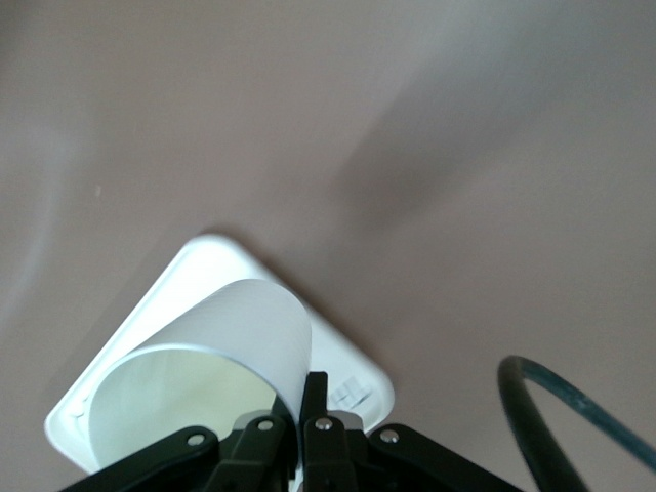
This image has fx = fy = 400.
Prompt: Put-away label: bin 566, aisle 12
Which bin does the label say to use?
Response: Bin 566

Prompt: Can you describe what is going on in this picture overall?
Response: A black gripper reaches in from the bottom edge, at a white, hollow cylinder. Behind the cylinder is a flat white piece with rounded corners, set against a plain greyish-beige surface. A dark cable loops in at the right, and soft shadows fall across the surface.

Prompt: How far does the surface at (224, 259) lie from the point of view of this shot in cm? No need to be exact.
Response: It's 32 cm away.

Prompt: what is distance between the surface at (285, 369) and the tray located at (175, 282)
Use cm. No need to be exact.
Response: 22 cm or so.

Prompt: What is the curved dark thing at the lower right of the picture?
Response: A cable

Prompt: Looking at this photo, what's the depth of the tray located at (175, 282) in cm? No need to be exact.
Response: Roughly 33 cm from the viewpoint.

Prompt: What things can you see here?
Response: White cylinder, flat white rounded piece, black gripper, dark cable

